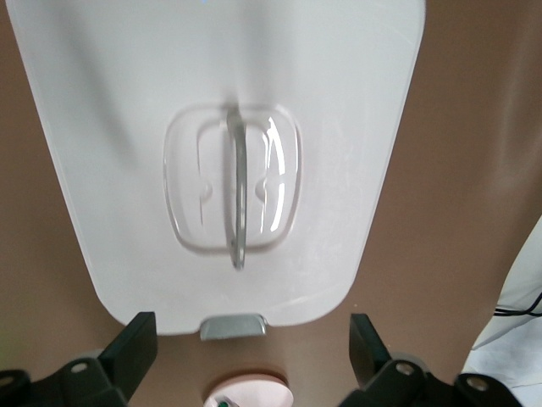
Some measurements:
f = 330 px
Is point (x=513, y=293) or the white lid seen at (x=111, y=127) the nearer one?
The white lid seen at (x=111, y=127)

